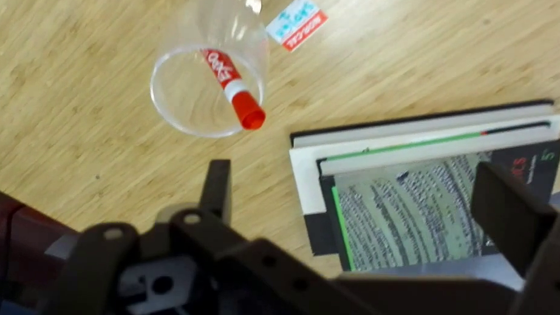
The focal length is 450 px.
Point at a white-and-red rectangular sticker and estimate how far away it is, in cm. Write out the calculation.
Pixel: (302, 18)
Edge pixels: (277, 42), (315, 4)
Size in the image = √((315 − 277)² + (42 − 4)²) = 54 px
Actual size ≈ 5.3 cm
Distance from the camera = focal length × actual size / size in the image = 450 × 5.3 / 54 = 44.2 cm
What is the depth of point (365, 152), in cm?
50.1
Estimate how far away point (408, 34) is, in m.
0.439
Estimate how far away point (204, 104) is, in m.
0.346
